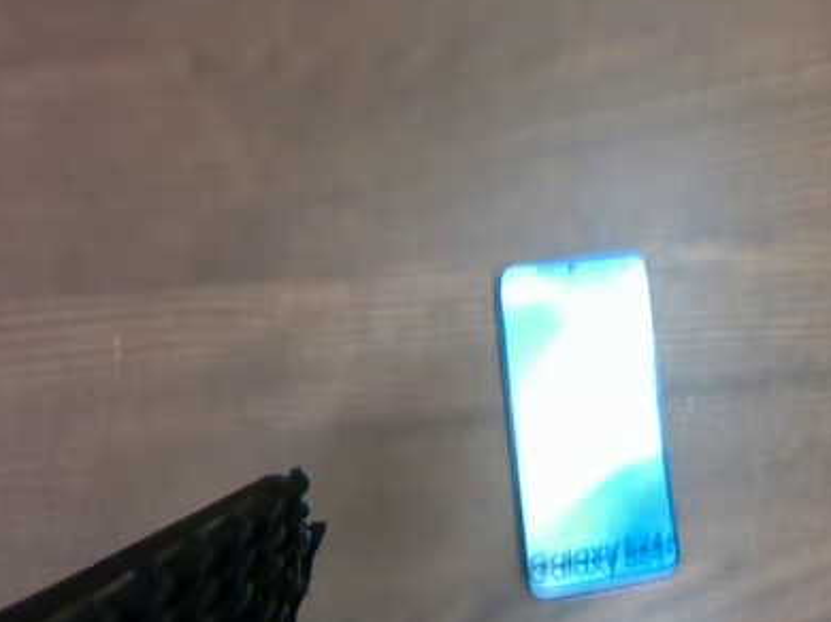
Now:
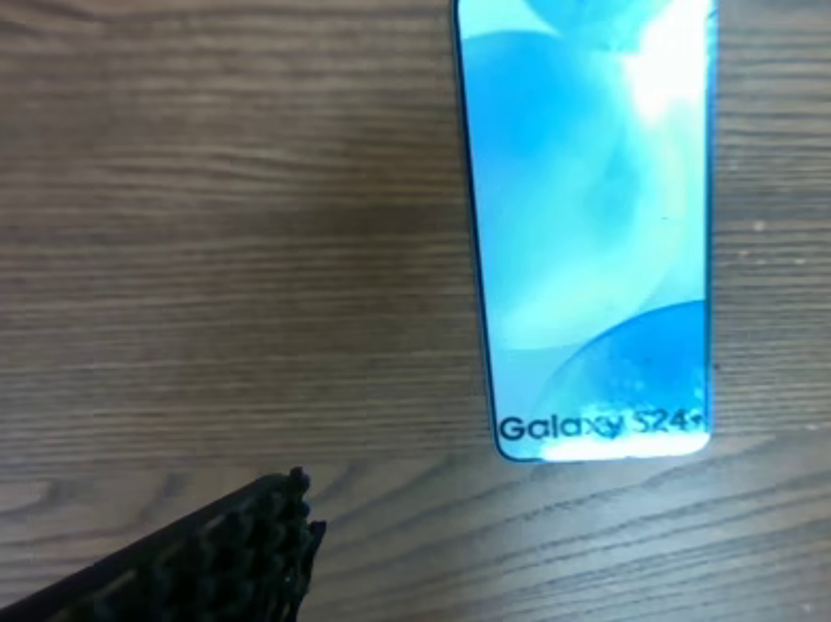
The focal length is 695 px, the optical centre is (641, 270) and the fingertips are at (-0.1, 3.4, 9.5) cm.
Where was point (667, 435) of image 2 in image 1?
[651, 557]
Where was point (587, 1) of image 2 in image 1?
[574, 273]
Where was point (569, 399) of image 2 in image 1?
[578, 537]
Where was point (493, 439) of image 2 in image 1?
[523, 580]
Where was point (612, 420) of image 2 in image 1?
[610, 547]
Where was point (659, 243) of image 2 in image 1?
[631, 420]
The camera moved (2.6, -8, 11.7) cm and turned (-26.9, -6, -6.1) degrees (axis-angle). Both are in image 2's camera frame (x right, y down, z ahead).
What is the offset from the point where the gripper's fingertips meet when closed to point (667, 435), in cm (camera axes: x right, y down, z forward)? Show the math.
In image 1: (651, 557)
Lens distortion: small
Corrected for the turn = (651, 557) rotated by (26.9, 6, 6.1) degrees = (710, 220)
Shift in y = 220 - 435 = -215 px
Pixels from centre = 220 - 270 = -50 px
Depth = (focal length × move down - pixels from centre × move ahead) / shift = (695 × (-8) - (-50) × 11.7) / (-215) = (-5560 - (-585)) / (-215) = -4975 / (-215) = 23.1 cm
Right of the camera = (x - centre x) × depth / focal length = (667 - 641) × 23.1 / 695 = 0.9 cm
Down from the camera = (y - centre y) × depth / focal length = (435 - 270) × 23.1 / 695 = 5.5 cm
From the fingertips = (right, down, depth) - fingertips = (0.9, 5.5, 23.1) - (-0.1, 3.4, 9.5) = (1.0, 2.1, 13.6) cm
Between the fingers? no
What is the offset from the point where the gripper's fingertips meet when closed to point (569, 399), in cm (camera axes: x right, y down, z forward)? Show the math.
In image 1: (578, 537)
Lens distortion: small
Corrected for the turn = (578, 537) rotated by (26.9, 6, 6.1) degrees = (644, 194)
Shift in y = 194 - 399 = -205 px
Pixels from centre = 194 - 270 = -76 px
Depth = (focal length × move down - pixels from centre × move ahead) / shift = (695 × (-8) - (-76) × 11.7) / (-205) = (-5560 - (-889.2)) / (-205) = -4670.8 / (-205) = 22.8 cm
Right of the camera = (x - centre x) × depth / focal length = (569 - 641) × 22.8 / 695 = -2.4 cm
Down from the camera = (y - centre y) × depth / focal length = (399 - 270) × 22.8 / 695 = 4.2 cm
From the fingertips = (right, down, depth) - fingertips = (-2.4, 4.2, 22.8) - (-0.1, 3.4, 9.5) = (-2.3, 0.8, 13.3) cm
Between the fingers? no
